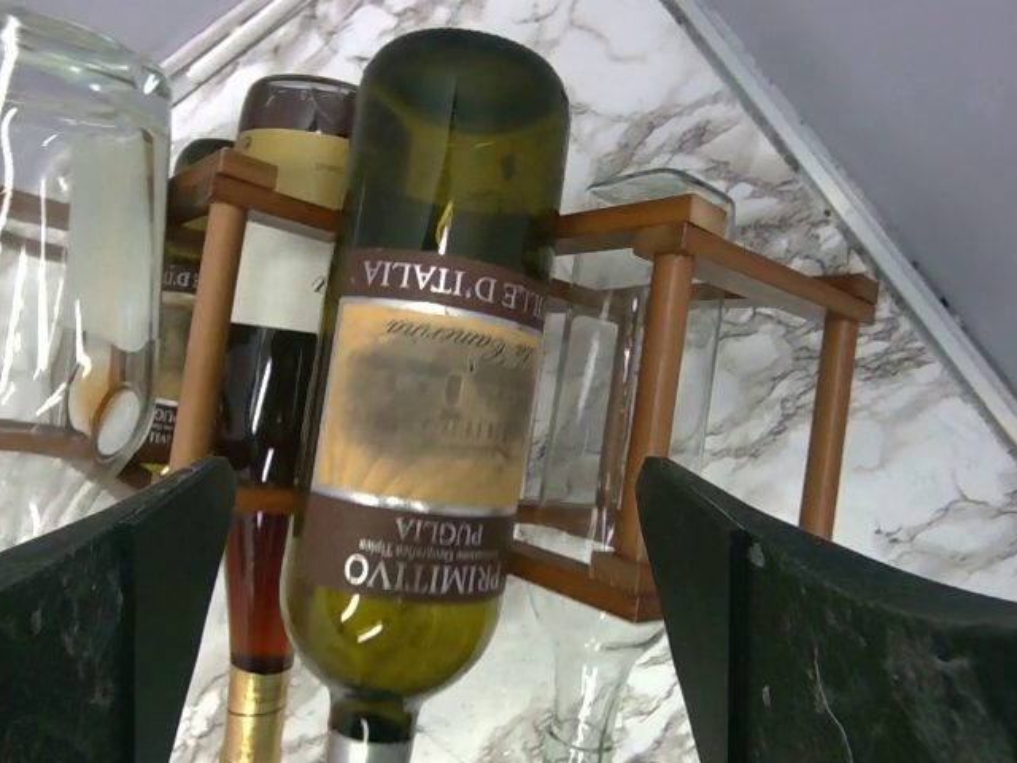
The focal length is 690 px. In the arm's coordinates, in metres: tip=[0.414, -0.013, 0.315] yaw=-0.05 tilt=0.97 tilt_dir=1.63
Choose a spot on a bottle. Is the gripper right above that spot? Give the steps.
Bottle: at (440, 263)
Where the gripper would land: (473, 467)
Error right in the image ≈ -0.007 m
Error up in the image ≈ 0.059 m
Image right, in the arm's axes = (cos(yaw), sin(yaw)) = (cos(-0.05), sin(-0.05)) = (0.999, -0.050)
Image up, in the arm's axes = (-sin(yaw), cos(yaw)) = (0.050, 0.999)
Move = error right × image right + error up × image up = -0.007 × (0.999, -0.050) + 0.059 × (0.050, 0.999) = (-0.004, 0.059) m
Goal = tip + move = (0.414, -0.013) + (-0.004, 0.059) = (0.410, 0.046) m
Distance to move = √((-0.004)² + 0.059²) = 0.059 m
Lined up (within 0.02 m)? 0.059 ≥ 0.02, so no
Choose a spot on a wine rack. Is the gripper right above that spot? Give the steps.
Wine rack: at (666, 229)
Where the gripper would land: (473, 467)
Error right in the image ≈ 0.058 m
Error up in the image ≈ 0.072 m
Image right, in the arm's axes = (cos(yaw), sin(yaw)) = (cos(-0.05), sin(-0.05)) = (0.999, -0.050)
Image up, in the arm's axes = (-sin(yaw), cos(yaw)) = (0.050, 0.999)
Move = error right × image right + error up × image up = 0.058 × (0.999, -0.050) + 0.072 × (0.050, 0.999) = (0.062, 0.069) m
Goal = tip + move = (0.414, -0.013) + (0.062, 0.069) = (0.476, 0.056) m
Distance to move = √(0.062² + 0.069²) = 0.093 m
Lined up (within 0.02 m)? 0.093 ≥ 0.02, so no
